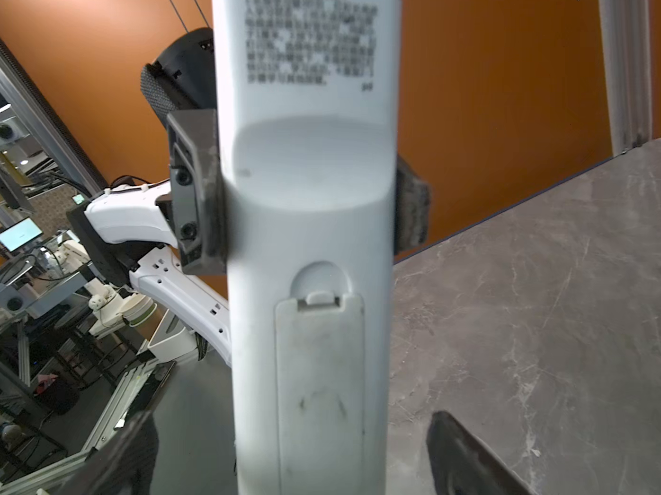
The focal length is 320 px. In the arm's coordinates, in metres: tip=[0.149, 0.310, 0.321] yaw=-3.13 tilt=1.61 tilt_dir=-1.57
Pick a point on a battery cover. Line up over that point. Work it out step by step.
Battery cover: at (320, 403)
Where the gripper would land: (292, 427)
Error right in the picture ≈ 0.011 m
Error up in the picture ≈ -0.001 m
Picture right, in the arm's axes = (cos(yaw), sin(yaw)) = (cos(-3.13), sin(-3.13)) = (-1.000, -0.012)
Picture up, in the arm's axes = (-sin(yaw), cos(yaw)) = (0.012, -1.000)
Move = error right · picture right + error up · picture up = 0.011 · (-1.000, -0.012) + (-0.001) · (0.012, -1.000) = (-0.011, 0.001) m
New position = tip + move = (0.149, 0.310) + (-0.011, 0.001) = (0.138, 0.311) m
Length of the move = √((-0.011)² + 0.001²) = 0.011 m
Lined up already (within 0.02 m)? 0.011 < 0.02, so yes
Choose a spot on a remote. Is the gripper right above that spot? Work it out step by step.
Remote: at (310, 265)
Where the gripper would land: (292, 427)
Error right in the picture ≈ 0.024 m
Error up in the picture ≈ 0.009 m
Picture right, in the arm's axes = (cos(yaw), sin(yaw)) = (cos(-3.13), sin(-3.13)) = (-1.000, -0.012)
Picture up, in the arm's axes = (-sin(yaw), cos(yaw)) = (0.012, -1.000)
Move = error right · picture right + error up · picture up = 0.024 · (-1.000, -0.012) + 0.009 · (0.012, -1.000) = (-0.024, -0.009) m
New position = tip + move = (0.149, 0.310) + (-0.024, -0.009) = (0.125, 0.301) m
Length of the move = √((-0.024)² + (-0.009)²) = 0.026 m
Lined up (within 0.02 m)? 0.026 ≥ 0.02, so no
